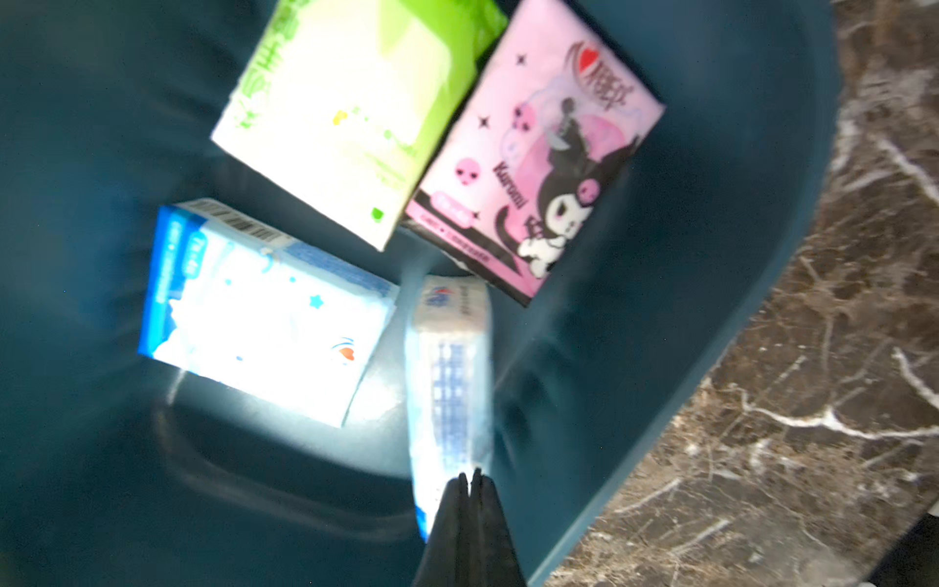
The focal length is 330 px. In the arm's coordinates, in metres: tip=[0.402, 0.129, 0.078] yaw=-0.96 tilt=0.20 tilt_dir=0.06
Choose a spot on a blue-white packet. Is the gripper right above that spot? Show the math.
Blue-white packet: pixel (262, 314)
Where the gripper would land: (453, 376)
Gap right in the picture: about -0.064 m
Gap up in the picture: about 0.041 m
Picture right, in the arm's axes = (cos(yaw), sin(yaw)) = (cos(-0.96), sin(-0.96)) = (0.574, -0.819)
Picture up, in the arm's axes = (-sin(yaw), cos(yaw)) = (0.819, 0.574)
Move = gap right * picture right + gap up * picture up = -0.064 * (0.574, -0.819) + 0.041 * (0.819, 0.574) = (-0.003, 0.076) m
New position = tip + move = (0.402, 0.129) + (-0.003, 0.076) = (0.399, 0.205) m
Length of the move = sqrt((-0.003)^2 + 0.076^2) = 0.076 m
Lined up (within 0.02 m)? 0.076 >= 0.02, so no
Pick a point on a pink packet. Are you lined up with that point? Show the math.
Pink packet: pixel (555, 121)
Where the gripper would land: (453, 376)
Gap right in the picture: about 0.027 m
Gap up in the picture: about 0.095 m
Picture right, in the arm's axes = (cos(yaw), sin(yaw)) = (cos(-0.96), sin(-0.96)) = (0.574, -0.819)
Picture up, in the arm's axes = (-sin(yaw), cos(yaw)) = (0.819, 0.574)
Move = gap right * picture right + gap up * picture up = 0.027 * (0.574, -0.819) + 0.095 * (0.819, 0.574) = (0.093, 0.032) m
New position = tip + move = (0.402, 0.129) + (0.093, 0.032) = (0.495, 0.161) m
Length of the move = sqrt(0.093^2 + 0.032^2) = 0.098 m
Lined up (within 0.02 m)? 0.098 >= 0.02, so no
